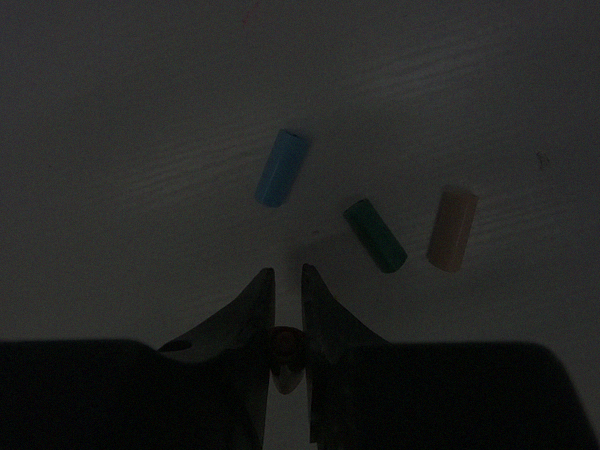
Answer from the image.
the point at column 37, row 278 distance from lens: 18.7 centimeters
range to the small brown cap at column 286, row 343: 11.0 centimeters
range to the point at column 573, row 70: 12.9 centimeters
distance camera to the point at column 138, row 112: 15.7 centimeters
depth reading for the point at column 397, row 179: 14.7 centimeters
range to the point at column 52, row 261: 18.3 centimeters
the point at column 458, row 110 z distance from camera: 13.7 centimeters
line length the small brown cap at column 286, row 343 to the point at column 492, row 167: 10.1 centimeters
